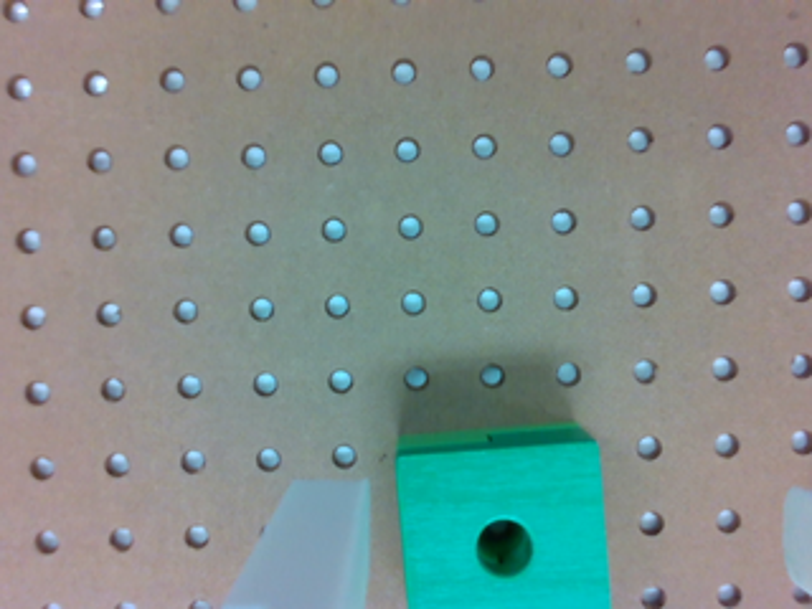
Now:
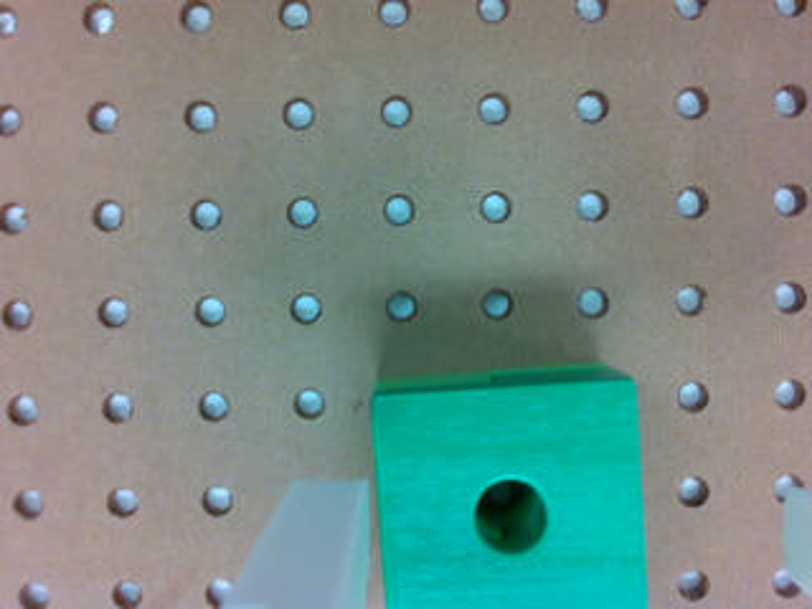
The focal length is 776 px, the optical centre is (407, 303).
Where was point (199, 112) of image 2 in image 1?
[256, 230]
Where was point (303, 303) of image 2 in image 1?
[338, 376]
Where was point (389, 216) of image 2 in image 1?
[405, 308]
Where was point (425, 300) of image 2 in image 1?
[434, 373]
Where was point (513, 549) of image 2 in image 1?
[507, 573]
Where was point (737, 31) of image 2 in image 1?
[676, 161]
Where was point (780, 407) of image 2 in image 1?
[719, 455]
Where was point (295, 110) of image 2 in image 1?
[331, 226]
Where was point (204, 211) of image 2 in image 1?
[259, 306]
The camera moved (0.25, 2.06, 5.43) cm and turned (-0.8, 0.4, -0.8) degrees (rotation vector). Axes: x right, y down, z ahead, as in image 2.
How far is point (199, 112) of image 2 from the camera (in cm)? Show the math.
In image 1: (256, 230)
Lens distortion: small
With the camera's turn undone = (256, 230) rotated by (0.8, -0.4, 0.8) degrees = (251, 217)
Parallax in y = 217 − 112 = 105 px
Pixels from centre = 217 − 303 = -86 px
Depth = (focal length × move down − pixels from centre × move ahead) ÷ parallax = (776 × 2.06 − (-86) × 5.43) ÷ 105 = (1598.56 − (-466.98)) ÷ 105 = 2065.54 ÷ 105 = 19.7 cm
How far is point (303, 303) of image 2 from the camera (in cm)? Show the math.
In image 1: (338, 376)
Lens distortion: small
With the camera's turn undone = (338, 376) rotated by (0.8, -0.4, 0.8) degrees = (332, 364)
Parallax in y = 364 − 303 = 61 px
Pixels from centre = 364 − 303 = 61 px
Depth = (focal length × move down − pixels from centre × move ahead) ÷ parallax = (776 × 2.06 − 61 × 5.43) ÷ 61 = (1598.56 − 331.23) ÷ 61 = 1267.33 ÷ 61 = 20.8 cm
